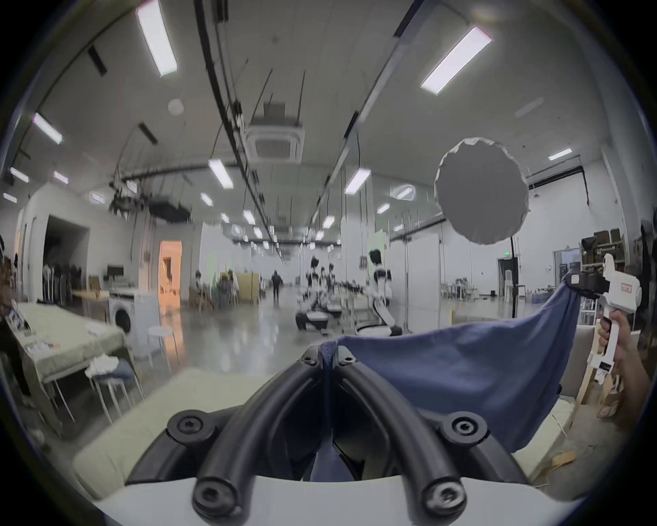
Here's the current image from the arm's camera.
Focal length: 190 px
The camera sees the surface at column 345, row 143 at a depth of 4.187 meters.
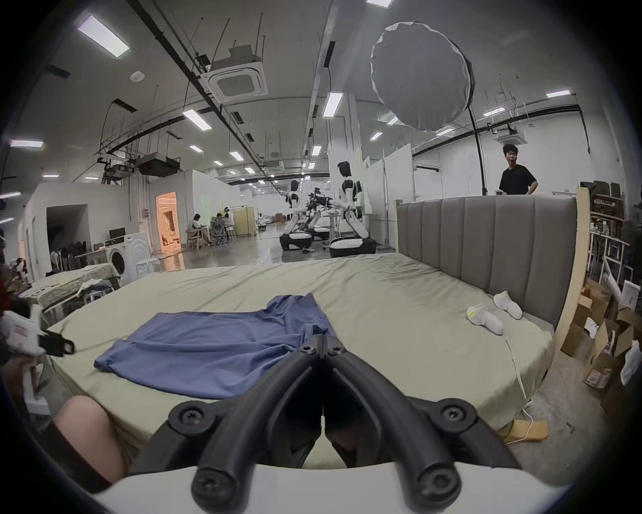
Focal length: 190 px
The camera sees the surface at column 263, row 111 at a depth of 5.848 meters.
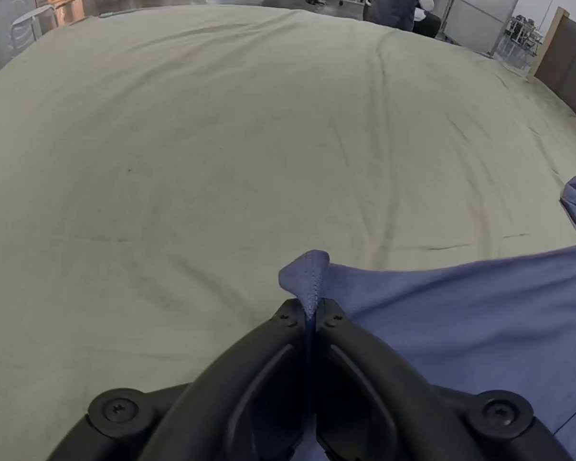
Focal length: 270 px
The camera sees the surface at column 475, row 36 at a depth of 1.860 meters.
